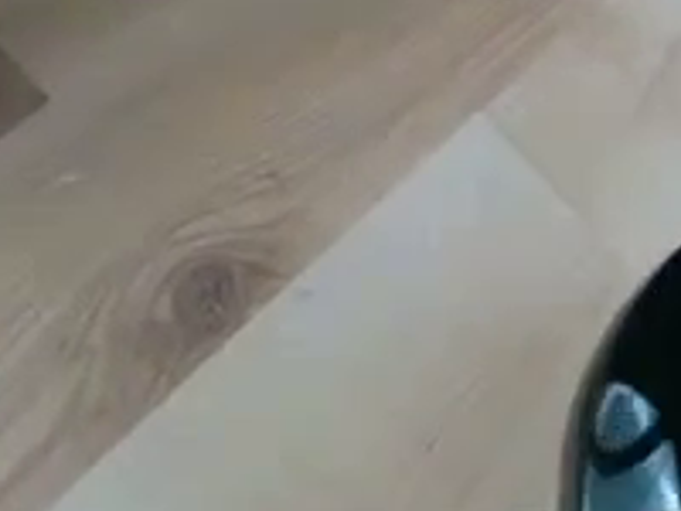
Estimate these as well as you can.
From the lens, pixel 560,110 is about 21.0 cm away.
The range from the camera to pixel 342,25 is 19.9 cm.
Measured from the camera, pixel 318,59 is 19.5 cm away.
